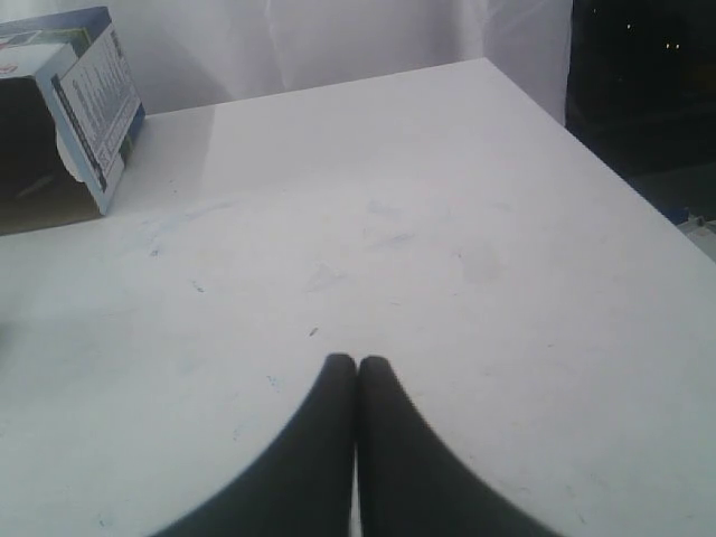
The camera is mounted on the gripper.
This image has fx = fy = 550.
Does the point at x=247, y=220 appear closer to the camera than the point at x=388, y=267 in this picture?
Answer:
No.
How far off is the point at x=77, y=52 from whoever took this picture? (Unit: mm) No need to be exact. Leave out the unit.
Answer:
513
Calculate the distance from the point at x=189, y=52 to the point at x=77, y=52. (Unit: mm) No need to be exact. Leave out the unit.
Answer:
205
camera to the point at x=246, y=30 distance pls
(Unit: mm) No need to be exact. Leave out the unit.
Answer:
698
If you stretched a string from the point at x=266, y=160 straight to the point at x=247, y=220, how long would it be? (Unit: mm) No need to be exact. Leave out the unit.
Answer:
113
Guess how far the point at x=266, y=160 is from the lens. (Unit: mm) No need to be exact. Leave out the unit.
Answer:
565
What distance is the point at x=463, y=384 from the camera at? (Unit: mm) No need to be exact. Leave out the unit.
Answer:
301
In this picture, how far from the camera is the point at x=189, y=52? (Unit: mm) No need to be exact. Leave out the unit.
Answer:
702
